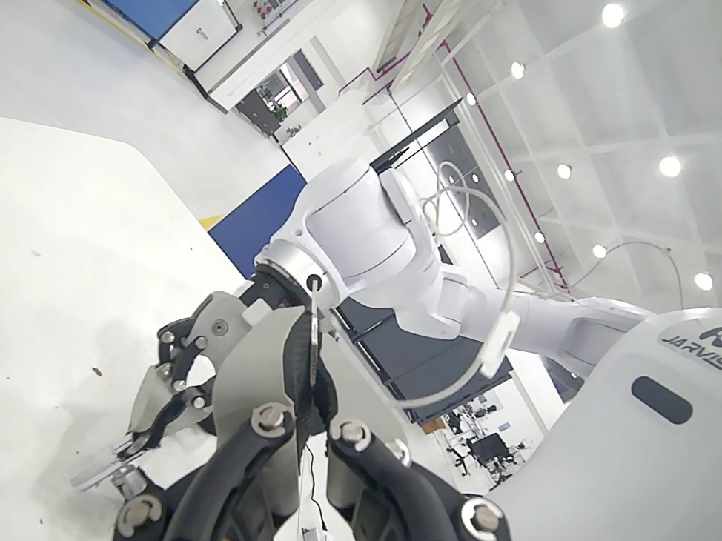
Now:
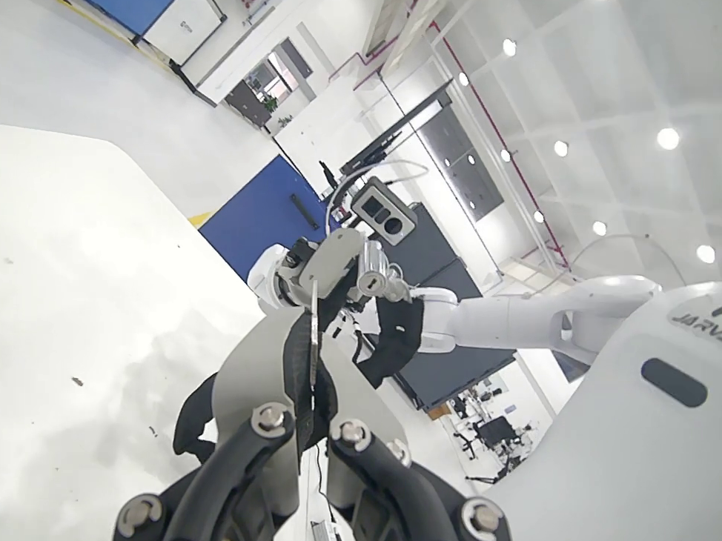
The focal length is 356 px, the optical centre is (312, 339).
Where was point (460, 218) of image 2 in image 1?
[462, 234]
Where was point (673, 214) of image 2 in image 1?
[672, 240]
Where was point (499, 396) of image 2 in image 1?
[493, 413]
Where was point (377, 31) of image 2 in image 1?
[389, 48]
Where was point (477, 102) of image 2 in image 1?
[484, 122]
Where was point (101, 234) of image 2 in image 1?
[119, 232]
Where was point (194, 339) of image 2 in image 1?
hidden
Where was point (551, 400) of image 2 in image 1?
[544, 418]
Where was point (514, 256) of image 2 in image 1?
[514, 275]
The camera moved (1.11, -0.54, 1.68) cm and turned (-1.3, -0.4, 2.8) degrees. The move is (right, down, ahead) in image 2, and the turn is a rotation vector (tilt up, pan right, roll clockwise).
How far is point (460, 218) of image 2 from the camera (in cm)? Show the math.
Match in image 1: (462, 234)
Lens distortion: small
With the camera's turn undone = (462, 234) rotated by (1.3, 0.4, -2.8) degrees = (460, 217)
Disparity in y = 217 - 218 = -1 px, too small to triangulate
Depth by eye: about 631.3 cm
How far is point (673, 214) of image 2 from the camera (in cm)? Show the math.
Match in image 1: (672, 240)
Lens distortion: too large to triangulate
Depth by eye: about 388.7 cm
